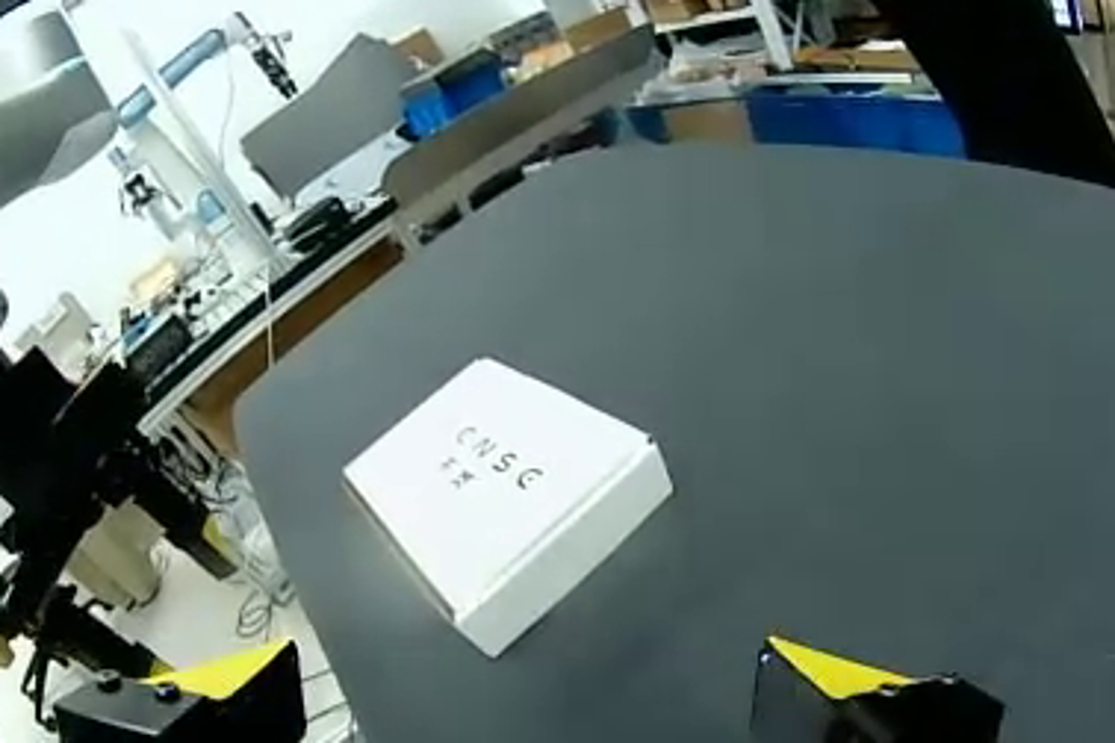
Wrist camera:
**Question:** More than 4 inches wide: is that true of the white box? Reply YES or NO.
**Answer:** YES.

**Question:** What is the distance between the camera and the white box? Reply in plain English.
**Answer:** 13.4 inches, roughly.

